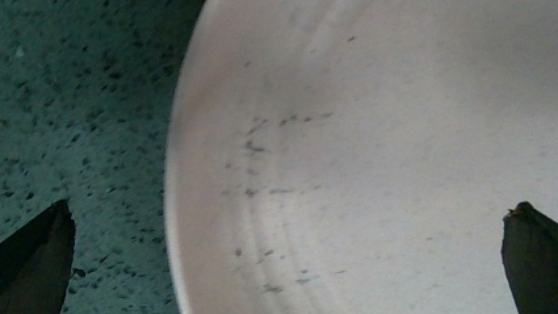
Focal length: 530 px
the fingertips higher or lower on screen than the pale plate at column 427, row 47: Lower.
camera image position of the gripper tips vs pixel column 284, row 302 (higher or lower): Higher.
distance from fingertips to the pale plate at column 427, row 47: 7.8 centimetres.
